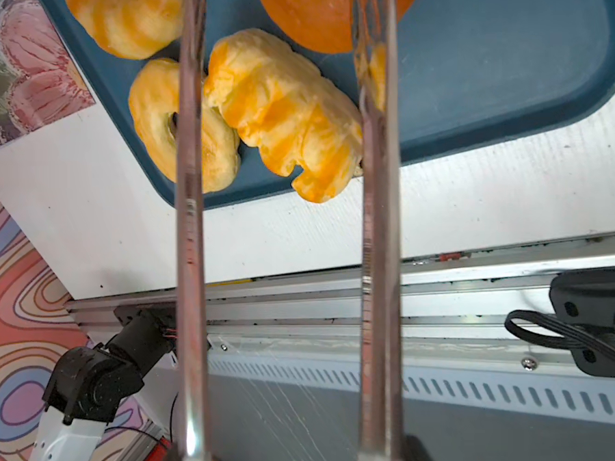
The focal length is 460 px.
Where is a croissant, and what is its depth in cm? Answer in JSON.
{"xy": [285, 109], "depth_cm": 27.0}
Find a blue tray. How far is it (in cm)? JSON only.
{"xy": [513, 31], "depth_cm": 22.5}
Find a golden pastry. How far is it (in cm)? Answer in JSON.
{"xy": [130, 14], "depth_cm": 30.7}
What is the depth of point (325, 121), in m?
0.27
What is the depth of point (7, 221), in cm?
82.1
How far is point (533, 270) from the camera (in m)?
0.29
